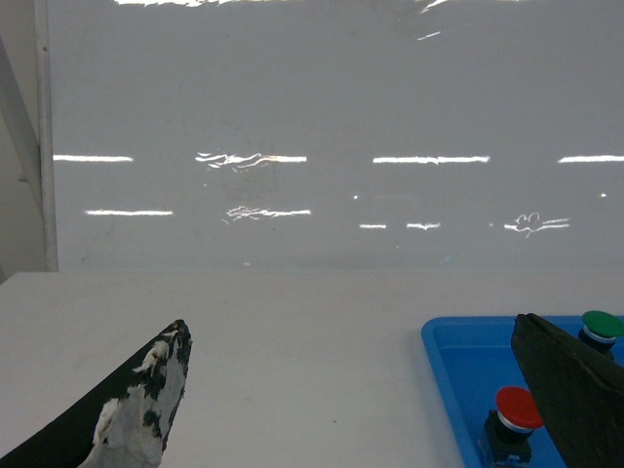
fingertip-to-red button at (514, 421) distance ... 277 mm.
